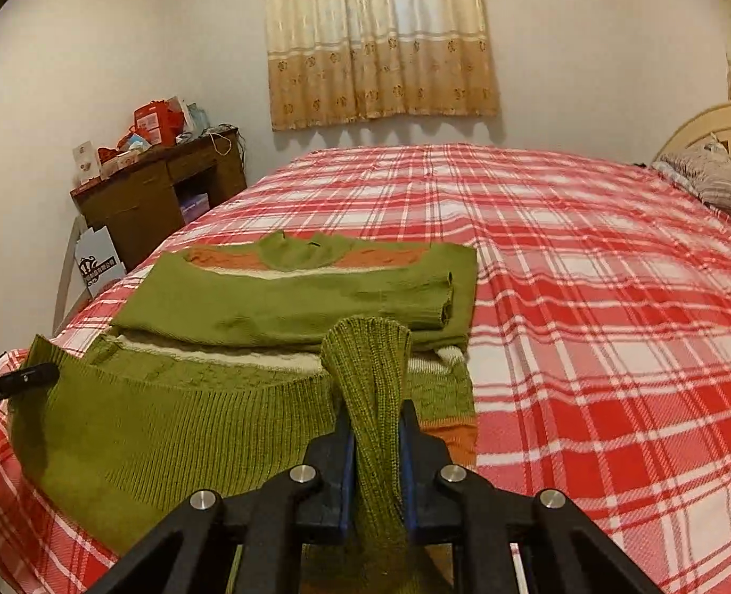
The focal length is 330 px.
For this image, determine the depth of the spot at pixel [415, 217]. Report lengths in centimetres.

About 49.9 centimetres from the camera.

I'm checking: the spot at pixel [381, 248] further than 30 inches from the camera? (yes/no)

no

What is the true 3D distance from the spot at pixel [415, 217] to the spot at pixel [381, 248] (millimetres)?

About 132 millimetres apart.

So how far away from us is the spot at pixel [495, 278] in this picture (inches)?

Maybe 12.6 inches.

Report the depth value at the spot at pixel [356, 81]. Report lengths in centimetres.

Around 176.5 centimetres.

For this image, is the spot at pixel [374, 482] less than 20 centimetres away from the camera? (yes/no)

yes

